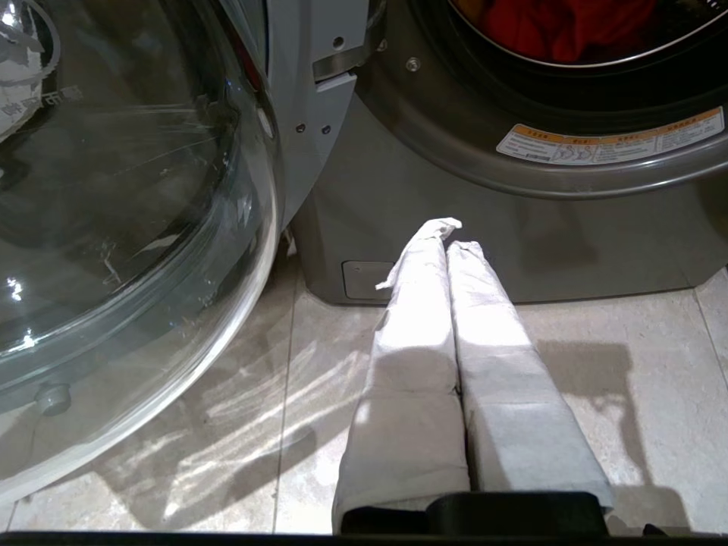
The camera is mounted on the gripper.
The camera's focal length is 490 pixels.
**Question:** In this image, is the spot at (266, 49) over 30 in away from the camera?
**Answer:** No

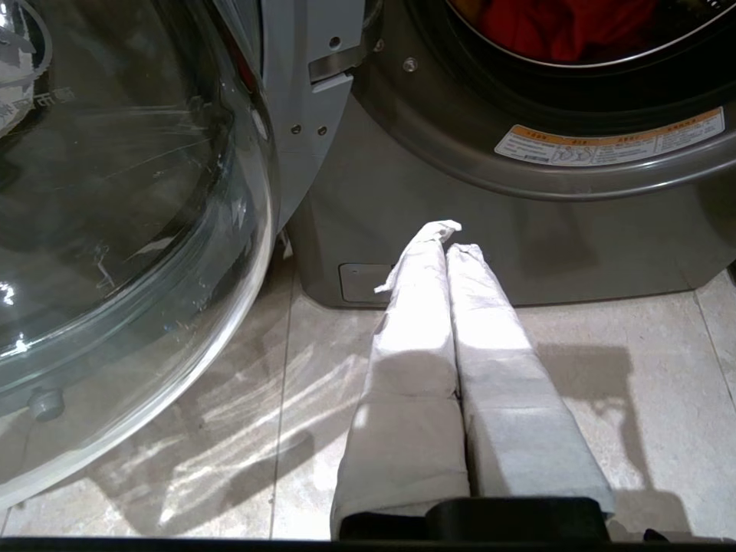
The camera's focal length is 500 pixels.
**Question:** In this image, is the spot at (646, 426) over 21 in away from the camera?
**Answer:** Yes

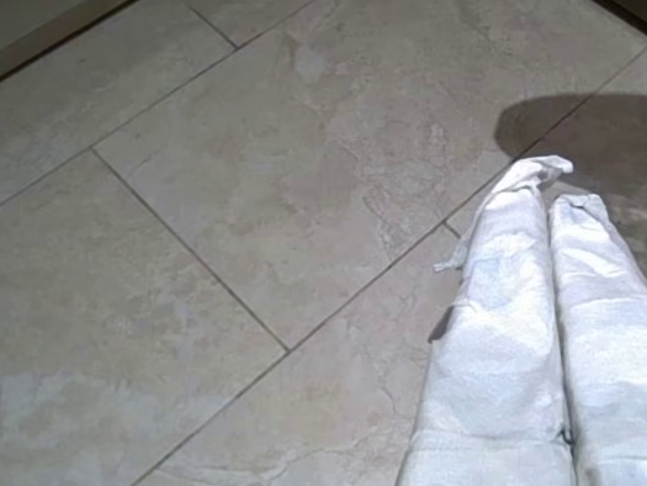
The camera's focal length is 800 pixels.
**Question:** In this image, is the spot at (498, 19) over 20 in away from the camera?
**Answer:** Yes

